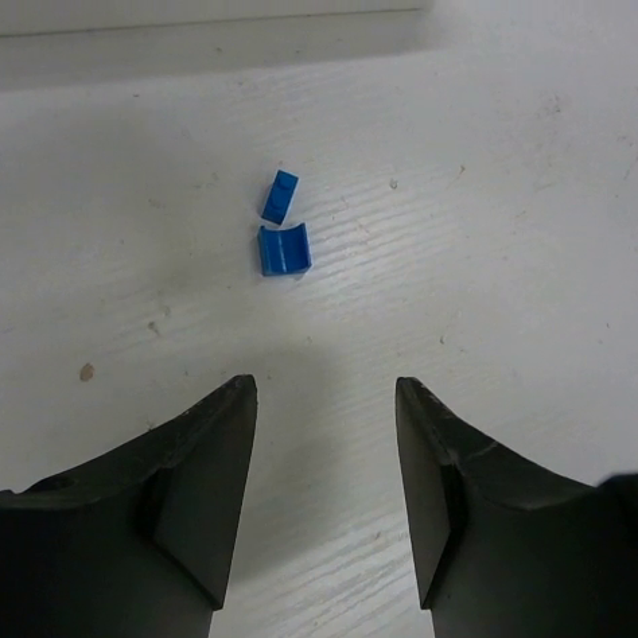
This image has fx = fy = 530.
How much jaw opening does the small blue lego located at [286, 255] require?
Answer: 0.018 meters
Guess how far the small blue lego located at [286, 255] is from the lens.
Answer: 0.184 meters
